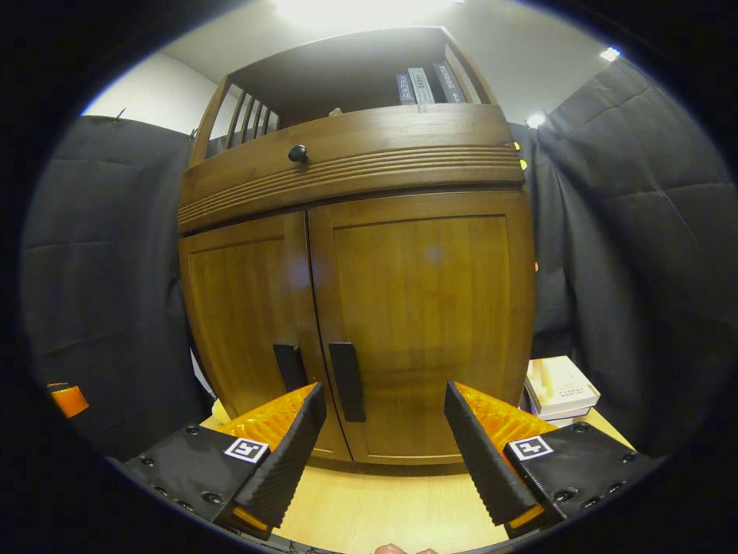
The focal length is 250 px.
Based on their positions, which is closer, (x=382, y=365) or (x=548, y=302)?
(x=382, y=365)

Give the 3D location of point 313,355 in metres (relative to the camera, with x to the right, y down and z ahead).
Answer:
(-0.081, 0.126, 0.329)

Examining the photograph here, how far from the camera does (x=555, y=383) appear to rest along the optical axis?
17.81 inches

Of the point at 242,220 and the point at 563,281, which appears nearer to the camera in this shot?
the point at 242,220

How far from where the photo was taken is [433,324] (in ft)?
0.929

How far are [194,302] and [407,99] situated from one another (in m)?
0.609

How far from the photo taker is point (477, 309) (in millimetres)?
269

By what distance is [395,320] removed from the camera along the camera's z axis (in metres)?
0.294

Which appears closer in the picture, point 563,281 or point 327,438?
point 327,438

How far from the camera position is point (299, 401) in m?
0.121

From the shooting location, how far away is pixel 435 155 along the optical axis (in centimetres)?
26.5

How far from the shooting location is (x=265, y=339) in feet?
1.123

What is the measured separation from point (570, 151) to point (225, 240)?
1.270 m

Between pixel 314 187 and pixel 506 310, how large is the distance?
297mm

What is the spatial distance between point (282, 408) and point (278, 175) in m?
0.321

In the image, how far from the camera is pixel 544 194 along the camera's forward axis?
88.2 cm

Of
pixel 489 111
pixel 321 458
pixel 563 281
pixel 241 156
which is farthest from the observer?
pixel 563 281

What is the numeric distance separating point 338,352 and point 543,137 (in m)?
1.413

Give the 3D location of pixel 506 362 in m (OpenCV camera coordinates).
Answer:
(0.176, 0.124, 0.266)

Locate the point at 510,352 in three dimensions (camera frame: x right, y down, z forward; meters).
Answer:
(0.178, 0.109, 0.263)

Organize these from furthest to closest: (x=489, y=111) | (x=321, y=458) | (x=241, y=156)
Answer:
(x=321, y=458) → (x=241, y=156) → (x=489, y=111)

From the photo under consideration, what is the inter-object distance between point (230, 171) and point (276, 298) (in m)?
0.248

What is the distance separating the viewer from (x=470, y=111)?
0.246m
